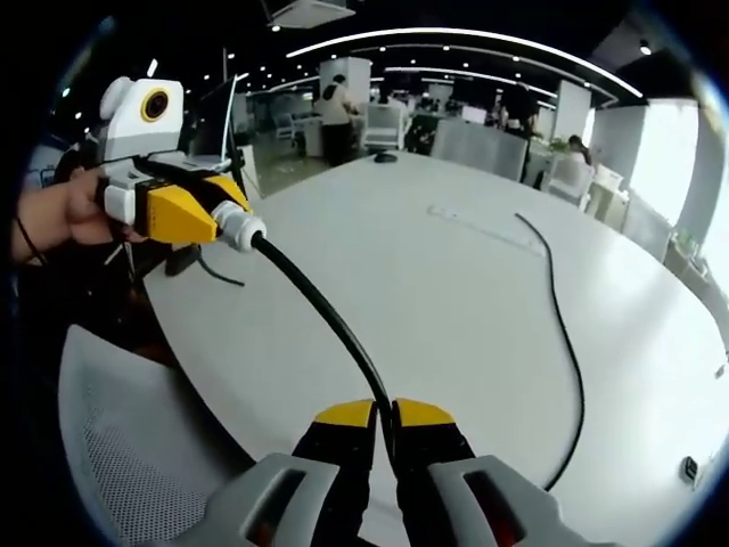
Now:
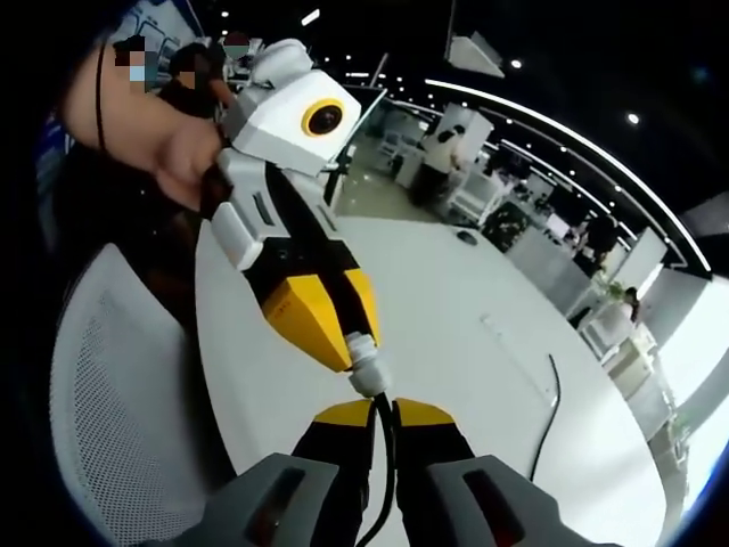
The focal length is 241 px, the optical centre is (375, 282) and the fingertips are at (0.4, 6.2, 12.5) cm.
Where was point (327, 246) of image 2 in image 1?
[188, 174]
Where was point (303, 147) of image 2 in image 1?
[151, 132]
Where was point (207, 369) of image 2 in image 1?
[194, 381]
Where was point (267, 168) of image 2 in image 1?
[133, 160]
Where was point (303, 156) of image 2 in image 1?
[154, 138]
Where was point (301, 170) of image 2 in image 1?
[159, 149]
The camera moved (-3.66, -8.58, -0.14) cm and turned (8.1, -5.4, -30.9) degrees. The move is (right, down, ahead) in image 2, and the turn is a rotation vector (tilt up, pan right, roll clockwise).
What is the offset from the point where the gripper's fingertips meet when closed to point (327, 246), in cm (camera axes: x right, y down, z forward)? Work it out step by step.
Same point in image 1: (188, 174)
Lens distortion: too large to triangulate
Depth ≈ 13.8 cm
Right of the camera = (x - centre x) * depth / focal length = (327 - 375) * 13.8 / 241 = -2.7 cm
Down from the camera = (y - centre y) * depth / focal length = (246 - 282) * 13.8 / 241 = -2.1 cm
From the fingertips = (right, down, depth) - fingertips = (-2.7, -2.1, 13.8) - (0.4, 6.2, 12.5) = (-3.1, -8.3, 1.3) cm
Between the fingers? no
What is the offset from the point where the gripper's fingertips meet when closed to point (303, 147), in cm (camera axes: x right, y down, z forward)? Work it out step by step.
Same point in image 1: (151, 132)
Lens distortion: too large to triangulate
Depth ≈ 13.1 cm
Right of the camera ≈ -4.6 cm
Down from the camera ≈ -8.6 cm
From the fingertips = (right, down, depth) - fingertips = (-4.6, -8.6, 13.1) - (0.4, 6.2, 12.5) = (-5.0, -14.8, 0.6) cm
Between the fingers? no
